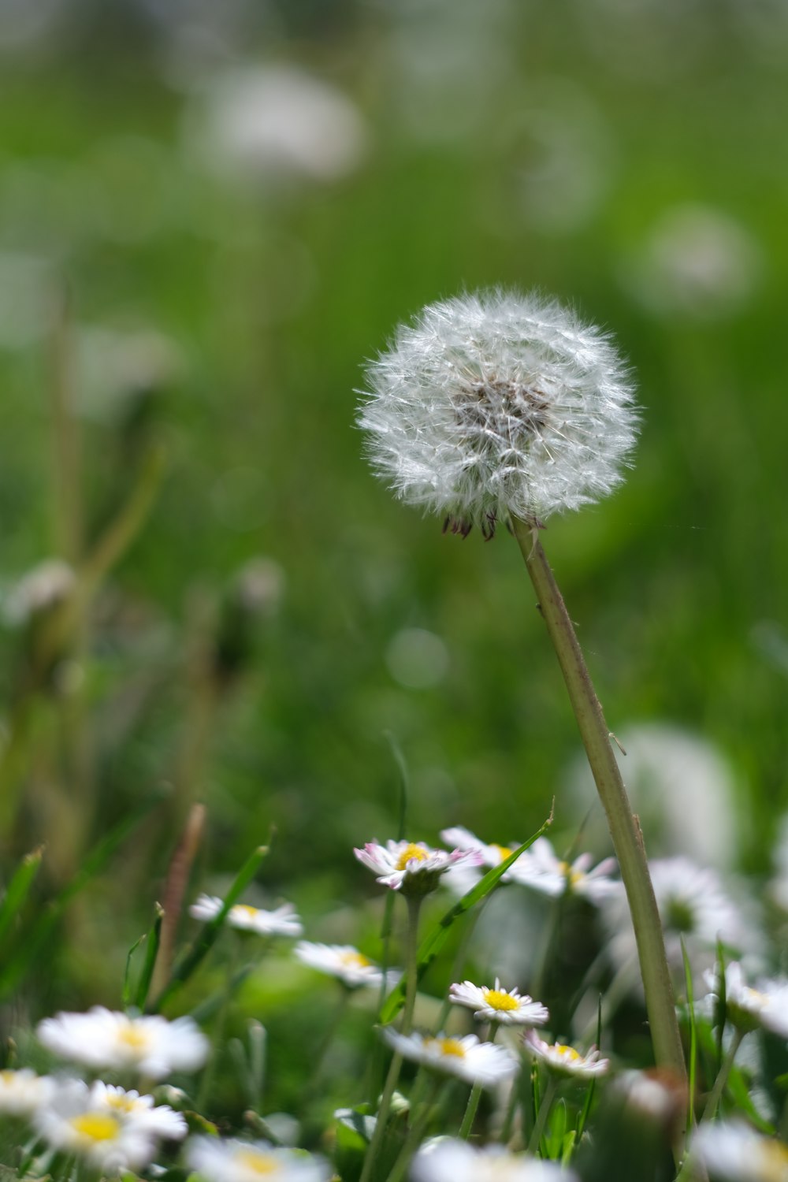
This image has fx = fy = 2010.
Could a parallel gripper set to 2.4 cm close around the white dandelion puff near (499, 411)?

no

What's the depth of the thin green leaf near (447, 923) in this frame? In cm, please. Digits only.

30

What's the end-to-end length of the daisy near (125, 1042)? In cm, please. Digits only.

2

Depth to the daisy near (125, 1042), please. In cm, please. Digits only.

27

